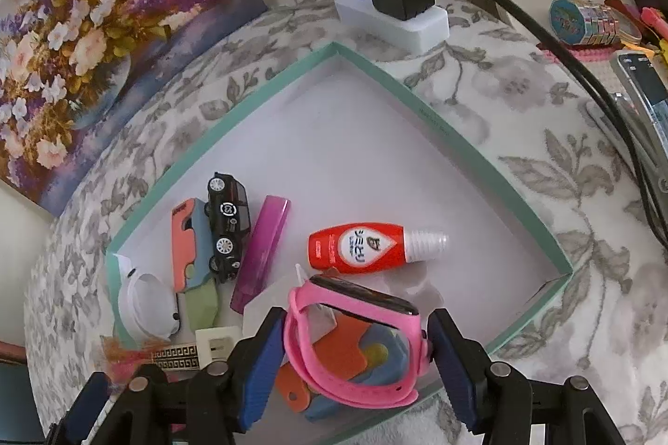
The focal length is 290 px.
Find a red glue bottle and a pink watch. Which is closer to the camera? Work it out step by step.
Red glue bottle: at (353, 248), depth ≈ 14.7 cm
Pink watch: at (351, 299), depth ≈ 10.4 cm
Compare the depths: 10.4 < 14.7
Answer: pink watch
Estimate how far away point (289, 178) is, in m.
0.20
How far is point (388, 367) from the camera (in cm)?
12.9
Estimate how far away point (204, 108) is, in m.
0.26
